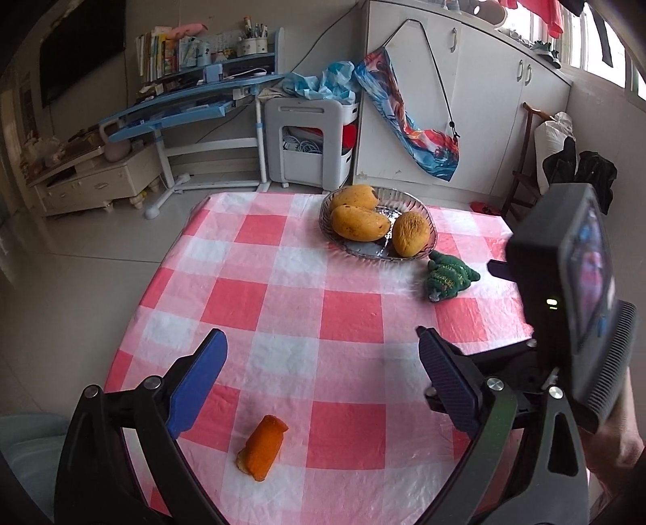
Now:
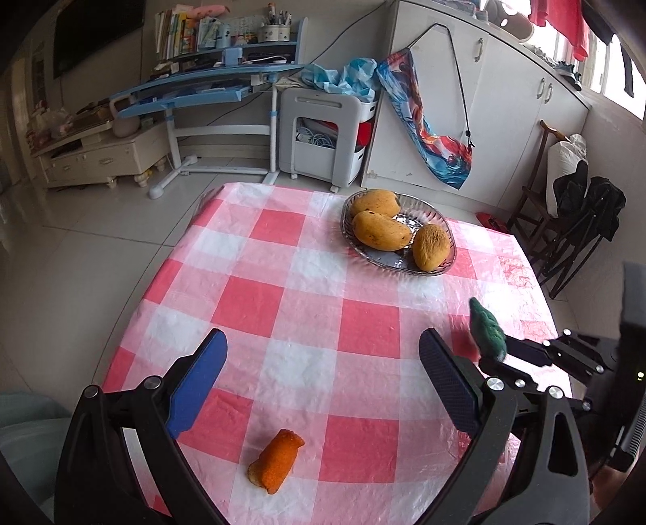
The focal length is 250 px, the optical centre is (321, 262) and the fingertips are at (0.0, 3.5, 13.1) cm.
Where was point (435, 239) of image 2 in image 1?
[413, 225]
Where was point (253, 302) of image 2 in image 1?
[239, 300]
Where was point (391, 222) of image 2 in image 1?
[367, 213]
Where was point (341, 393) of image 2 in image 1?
[325, 379]
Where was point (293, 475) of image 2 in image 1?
[281, 462]
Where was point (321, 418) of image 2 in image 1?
[305, 405]
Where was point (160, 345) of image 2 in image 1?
[155, 345]
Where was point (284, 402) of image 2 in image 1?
[270, 390]
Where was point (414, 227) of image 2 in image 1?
[394, 217]
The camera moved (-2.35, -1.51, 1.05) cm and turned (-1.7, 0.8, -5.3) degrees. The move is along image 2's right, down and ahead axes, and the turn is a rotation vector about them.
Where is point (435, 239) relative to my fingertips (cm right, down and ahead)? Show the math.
In image 1: (413, 225)
Lens distortion: too large to triangulate
Depth ≈ 26.5 cm
Right of the camera ≈ 13.1 cm
Down from the camera ≈ -2.6 cm
Offset = (right, down, depth) − fingertips = (13.1, -2.6, 26.5) − (0.0, 3.5, 13.1) = (13.1, -6.1, 13.4) cm
Between the fingers? no
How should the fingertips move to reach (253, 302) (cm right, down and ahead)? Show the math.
In image 1: (239, 300)
Lens distortion: too large to triangulate
Depth ≈ 22.3 cm
Right of the camera ≈ -6.3 cm
Down from the camera ≈ 3.7 cm
Offset = (right, down, depth) − fingertips = (-6.3, 3.7, 22.3) − (0.0, 3.5, 13.1) = (-6.3, 0.2, 9.2) cm
Between the fingers? no
